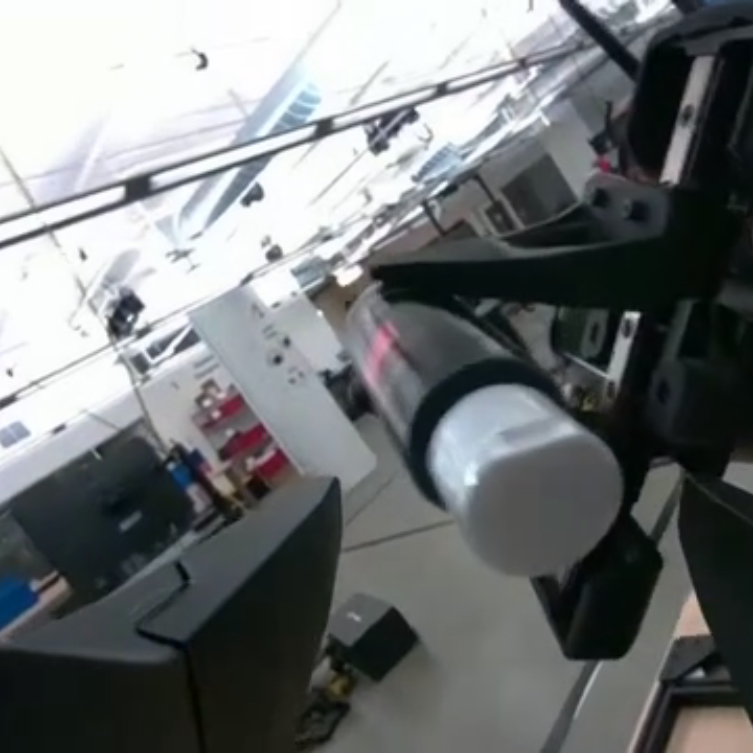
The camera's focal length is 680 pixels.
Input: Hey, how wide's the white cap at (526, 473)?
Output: Just about 3.1 centimetres.
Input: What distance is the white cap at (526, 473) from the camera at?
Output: Estimated at 9.7 centimetres.
